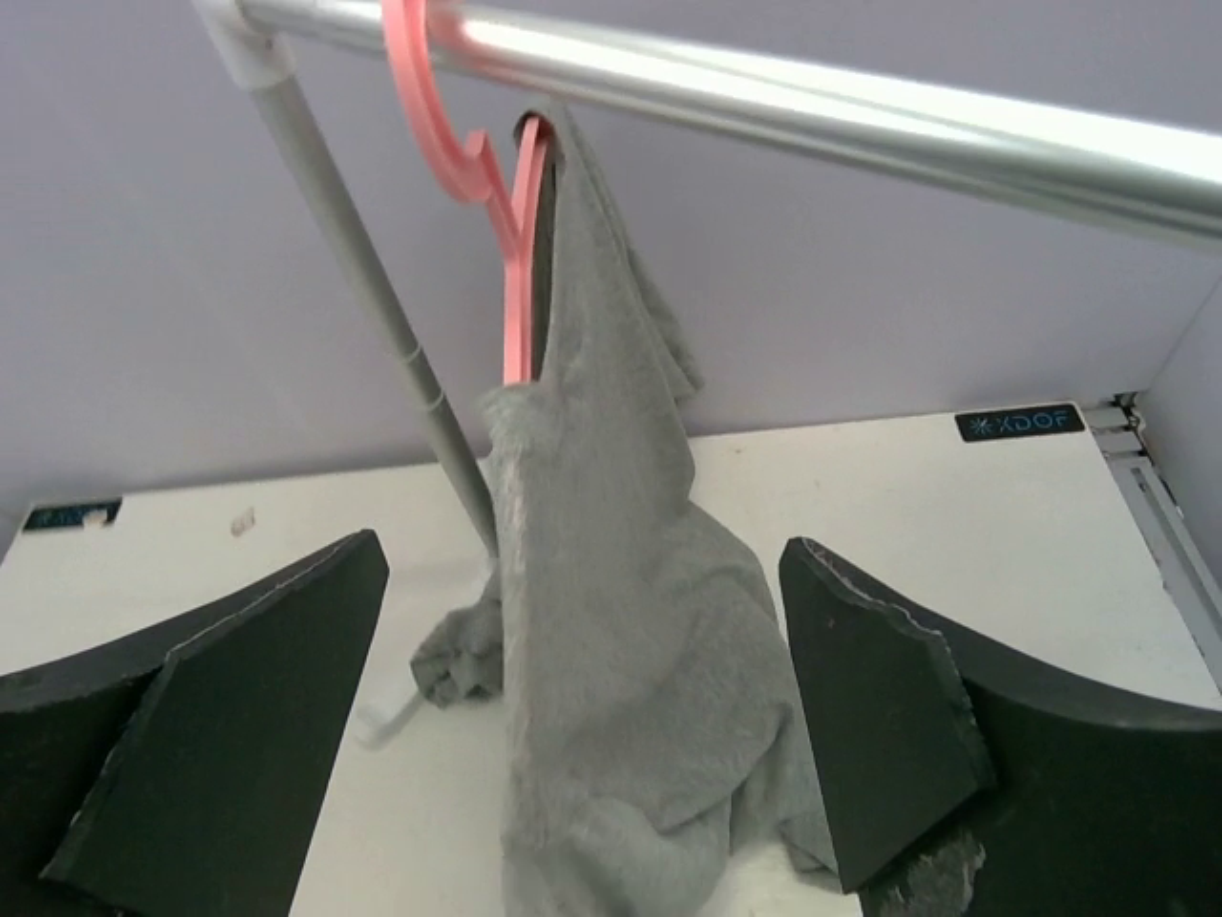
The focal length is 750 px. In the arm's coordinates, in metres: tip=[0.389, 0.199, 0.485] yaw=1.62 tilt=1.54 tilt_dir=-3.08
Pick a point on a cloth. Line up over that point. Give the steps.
Cloth: pixel (659, 746)
Spot straight below the gripper: (714, 890)
Offset right in the picture ≈ -0.025 m
Offset up in the picture ≈ 0.074 m
Picture right, in the arm's axes = (cos(yaw), sin(yaw)) = (cos(1.62), sin(1.62)) = (-0.049, 0.999)
Picture up, in the arm's axes = (-sin(yaw), cos(yaw)) = (-0.999, -0.049)
Move = offset right * picture right + offset up * picture up = -0.025 * (-0.049, 0.999) + 0.074 * (-0.999, -0.049) = (-0.073, -0.029) m
Goal = tip + move = (0.389, 0.199) + (-0.073, -0.029) = (0.316, 0.170) m
Length of the move = sqrt((-0.073)^2 + (-0.029)^2) = 0.079 m
Lined up already (within 0.02 m)? 0.079 >= 0.02, so no
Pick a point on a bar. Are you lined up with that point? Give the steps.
Bar: pixel (1117, 172)
Spot straight below the gripper: (714, 890)
Offset right in the picture ≈ 0.108 m
Offset up in the picture ≈ 0.050 m
Picture right, in the arm's axes = (cos(yaw), sin(yaw)) = (cos(1.62), sin(1.62)) = (-0.049, 0.999)
Picture up, in the arm's axes = (-sin(yaw), cos(yaw)) = (-0.999, -0.049)
Move = offset right * picture right + offset up * picture up = 0.108 * (-0.049, 0.999) + 0.050 * (-0.999, -0.049) = (-0.055, 0.105) m
Goal = tip + move = (0.389, 0.199) + (-0.055, 0.105) = (0.334, 0.304) m
Length of the move = sqrt((-0.055)^2 + 0.105^2) = 0.119 m
Lined up (within 0.02 m)? 0.119 >= 0.02, so no
